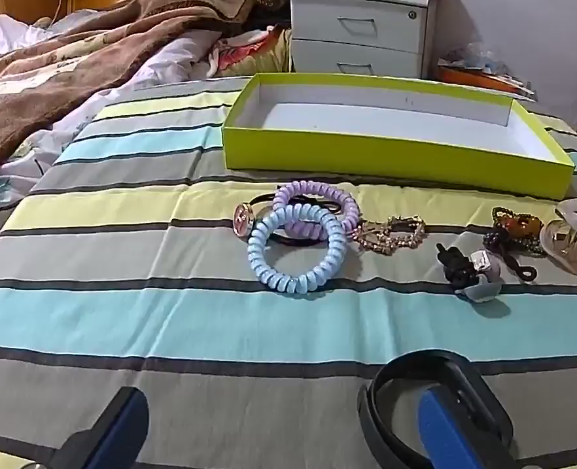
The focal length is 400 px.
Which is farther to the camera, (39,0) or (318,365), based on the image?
(39,0)

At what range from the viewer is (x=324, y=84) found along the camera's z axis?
15.59 inches

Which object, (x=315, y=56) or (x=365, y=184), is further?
(x=315, y=56)

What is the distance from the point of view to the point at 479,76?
1175 mm

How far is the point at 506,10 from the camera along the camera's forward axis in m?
1.154

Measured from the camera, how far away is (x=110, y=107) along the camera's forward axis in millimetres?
447

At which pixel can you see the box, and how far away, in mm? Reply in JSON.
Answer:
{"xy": [392, 146], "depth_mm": 272}

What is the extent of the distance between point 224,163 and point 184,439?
21.7 cm

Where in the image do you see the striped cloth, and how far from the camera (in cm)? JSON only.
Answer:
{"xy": [182, 316], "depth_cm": 19.2}

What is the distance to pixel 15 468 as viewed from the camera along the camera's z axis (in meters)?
0.122

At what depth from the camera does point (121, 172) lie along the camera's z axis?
1.019 ft

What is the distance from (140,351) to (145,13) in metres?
1.326

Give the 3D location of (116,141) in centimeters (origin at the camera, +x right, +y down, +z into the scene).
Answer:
(-16.6, -9.4, 36.0)

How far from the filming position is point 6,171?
0.481 metres

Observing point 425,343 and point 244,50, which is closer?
point 425,343

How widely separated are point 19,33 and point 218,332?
6.820 feet

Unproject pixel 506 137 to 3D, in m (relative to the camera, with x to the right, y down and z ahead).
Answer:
(0.224, -0.107, 0.367)

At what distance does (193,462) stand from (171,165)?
0.237 m

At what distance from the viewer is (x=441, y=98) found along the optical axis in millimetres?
388
